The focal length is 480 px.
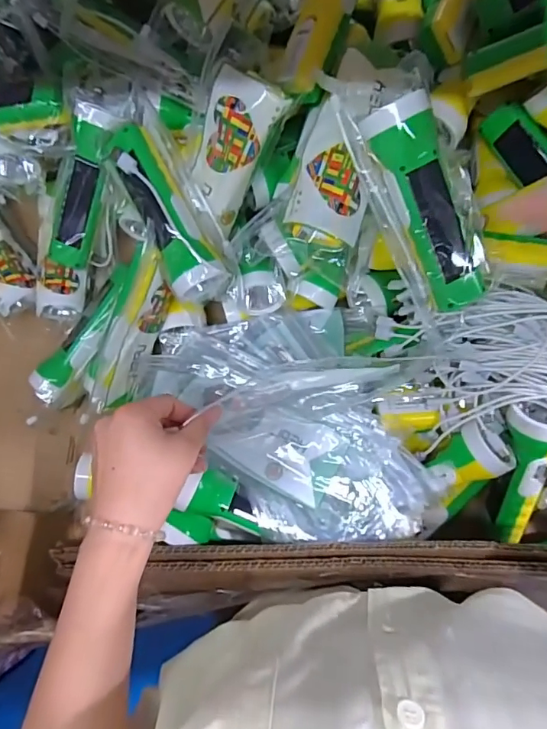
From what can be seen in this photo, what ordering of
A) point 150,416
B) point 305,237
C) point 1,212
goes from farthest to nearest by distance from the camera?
point 1,212, point 305,237, point 150,416

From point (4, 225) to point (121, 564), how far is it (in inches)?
17.64

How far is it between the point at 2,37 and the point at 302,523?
587mm

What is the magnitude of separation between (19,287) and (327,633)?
0.481m

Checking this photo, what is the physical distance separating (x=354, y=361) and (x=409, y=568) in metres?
0.188

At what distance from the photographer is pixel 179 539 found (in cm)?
44.5

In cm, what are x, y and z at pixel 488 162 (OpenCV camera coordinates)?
(21.3, -20.0, 47.1)

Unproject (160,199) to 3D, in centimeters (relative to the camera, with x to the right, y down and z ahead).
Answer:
(-10.3, -15.0, 43.3)

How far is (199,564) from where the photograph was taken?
0.413m

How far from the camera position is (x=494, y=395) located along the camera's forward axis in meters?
0.415

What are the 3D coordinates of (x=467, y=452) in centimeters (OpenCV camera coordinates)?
(16.8, 7.6, 41.3)

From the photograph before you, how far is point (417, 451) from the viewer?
465 mm

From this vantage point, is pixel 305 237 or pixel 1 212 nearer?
pixel 305 237

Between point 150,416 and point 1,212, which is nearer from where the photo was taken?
point 150,416

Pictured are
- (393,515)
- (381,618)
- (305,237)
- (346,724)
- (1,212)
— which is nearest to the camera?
(346,724)

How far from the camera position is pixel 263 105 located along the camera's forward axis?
39.4 cm

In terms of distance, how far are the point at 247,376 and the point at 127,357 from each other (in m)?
0.127

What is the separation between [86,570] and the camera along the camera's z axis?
0.294 metres

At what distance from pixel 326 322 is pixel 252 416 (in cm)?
12.7

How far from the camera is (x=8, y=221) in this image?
1.901 feet

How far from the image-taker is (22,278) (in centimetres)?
54.4

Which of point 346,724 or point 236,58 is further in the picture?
point 236,58

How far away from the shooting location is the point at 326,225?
38.0 cm
